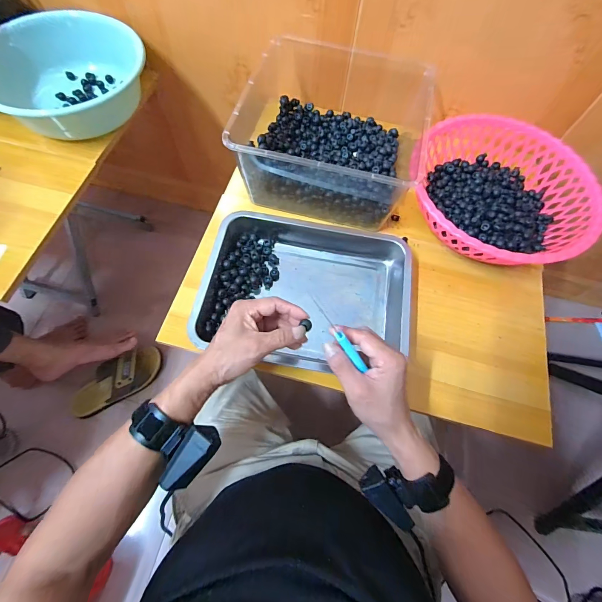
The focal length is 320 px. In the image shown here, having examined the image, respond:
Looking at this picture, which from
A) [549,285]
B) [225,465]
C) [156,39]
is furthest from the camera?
[549,285]

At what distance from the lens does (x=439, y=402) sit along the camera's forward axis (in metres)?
0.470

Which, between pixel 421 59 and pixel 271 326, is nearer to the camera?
pixel 271 326

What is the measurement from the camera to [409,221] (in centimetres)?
60.9

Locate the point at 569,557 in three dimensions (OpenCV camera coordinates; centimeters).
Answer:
(80.7, 77.3, 97.0)

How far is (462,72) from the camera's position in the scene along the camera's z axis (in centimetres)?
59.8

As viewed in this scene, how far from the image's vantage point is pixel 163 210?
1.331 metres

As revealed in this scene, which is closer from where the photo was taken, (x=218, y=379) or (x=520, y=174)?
(x=218, y=379)

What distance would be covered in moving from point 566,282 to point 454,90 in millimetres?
894

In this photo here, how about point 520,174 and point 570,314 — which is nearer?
point 520,174

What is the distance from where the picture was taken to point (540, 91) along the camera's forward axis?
0.588m

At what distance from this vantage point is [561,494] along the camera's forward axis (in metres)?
0.909

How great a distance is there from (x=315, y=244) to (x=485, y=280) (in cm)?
30.7

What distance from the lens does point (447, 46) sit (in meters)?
0.572

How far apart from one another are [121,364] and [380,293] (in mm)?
745

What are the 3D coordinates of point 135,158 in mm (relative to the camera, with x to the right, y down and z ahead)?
(-585, -502, 1136)

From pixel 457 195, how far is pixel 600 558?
3.800ft

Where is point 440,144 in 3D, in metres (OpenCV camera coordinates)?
(0.256, -0.286, 0.589)

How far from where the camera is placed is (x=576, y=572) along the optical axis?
0.951 meters

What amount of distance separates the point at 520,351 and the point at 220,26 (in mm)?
817

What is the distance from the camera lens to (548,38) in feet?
1.746

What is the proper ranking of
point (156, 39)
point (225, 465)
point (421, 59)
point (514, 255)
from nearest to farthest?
point (514, 255)
point (225, 465)
point (421, 59)
point (156, 39)

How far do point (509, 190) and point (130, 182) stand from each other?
1.211 metres
